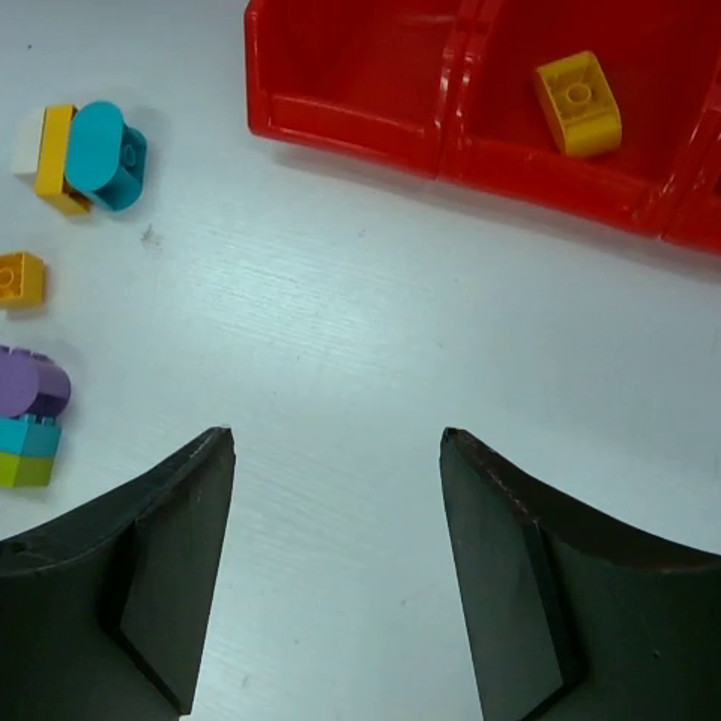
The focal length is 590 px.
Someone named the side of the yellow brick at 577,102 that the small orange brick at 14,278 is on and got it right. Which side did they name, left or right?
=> left
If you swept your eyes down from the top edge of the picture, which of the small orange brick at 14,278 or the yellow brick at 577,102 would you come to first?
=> the yellow brick
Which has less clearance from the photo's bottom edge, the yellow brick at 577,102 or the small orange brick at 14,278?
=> the small orange brick
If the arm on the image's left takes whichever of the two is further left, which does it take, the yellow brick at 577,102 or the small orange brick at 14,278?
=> the small orange brick
